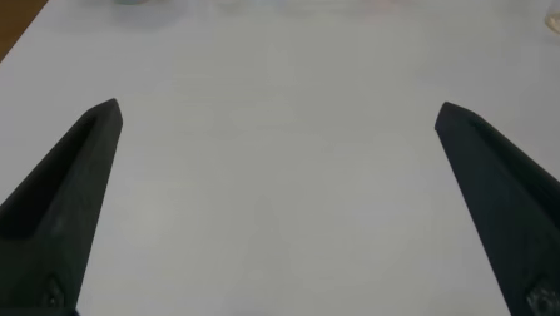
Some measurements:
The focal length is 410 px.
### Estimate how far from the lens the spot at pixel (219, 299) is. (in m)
0.231 m

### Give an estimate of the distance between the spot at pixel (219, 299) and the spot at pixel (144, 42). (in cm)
28.4 cm

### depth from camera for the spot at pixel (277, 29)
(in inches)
16.9 in

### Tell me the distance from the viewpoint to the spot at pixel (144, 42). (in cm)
40.3 cm

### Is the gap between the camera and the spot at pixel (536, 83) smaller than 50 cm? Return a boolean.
true

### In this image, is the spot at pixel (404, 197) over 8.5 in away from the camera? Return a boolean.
true

